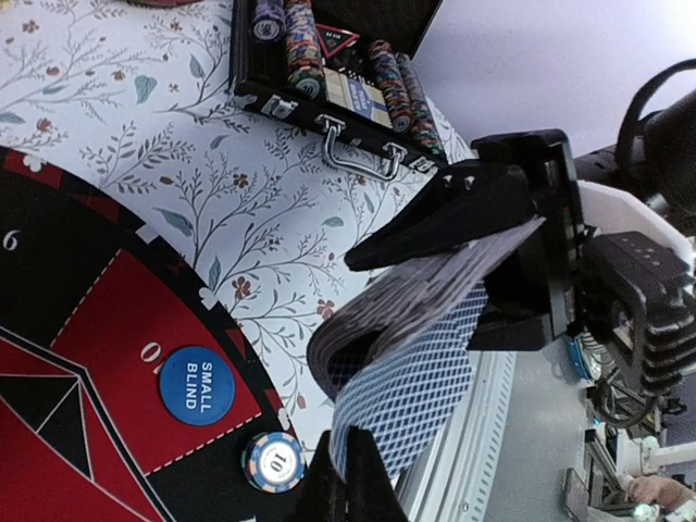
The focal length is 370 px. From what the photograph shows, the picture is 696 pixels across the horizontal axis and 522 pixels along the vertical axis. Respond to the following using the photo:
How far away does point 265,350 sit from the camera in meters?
0.247

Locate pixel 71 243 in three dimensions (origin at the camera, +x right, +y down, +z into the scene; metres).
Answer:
(-0.163, -0.008, 0.179)

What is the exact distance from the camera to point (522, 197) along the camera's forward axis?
5.11 inches

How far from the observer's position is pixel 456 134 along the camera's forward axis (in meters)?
0.622

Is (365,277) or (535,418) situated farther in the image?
(535,418)

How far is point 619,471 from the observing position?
2.211ft

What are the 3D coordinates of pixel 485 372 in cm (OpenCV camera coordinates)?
(17.1, 14.1, 41.5)

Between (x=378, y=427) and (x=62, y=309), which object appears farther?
(x=62, y=309)

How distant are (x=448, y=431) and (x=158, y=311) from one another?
0.292m

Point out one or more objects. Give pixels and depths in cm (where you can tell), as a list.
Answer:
- deck [424,288]: 11.6 cm
- SMALL BLIND button [196,382]: 20.1 cm
- open chip case [326,65]

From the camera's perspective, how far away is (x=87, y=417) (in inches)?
6.06

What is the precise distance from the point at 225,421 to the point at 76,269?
12.9cm

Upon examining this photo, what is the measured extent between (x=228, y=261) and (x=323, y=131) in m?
0.164

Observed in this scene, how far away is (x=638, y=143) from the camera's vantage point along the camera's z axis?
151 millimetres

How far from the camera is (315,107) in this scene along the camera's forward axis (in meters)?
0.323

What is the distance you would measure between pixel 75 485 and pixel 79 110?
242 mm

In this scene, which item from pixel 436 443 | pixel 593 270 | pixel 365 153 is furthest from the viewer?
pixel 365 153

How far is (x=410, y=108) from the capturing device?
0.441m
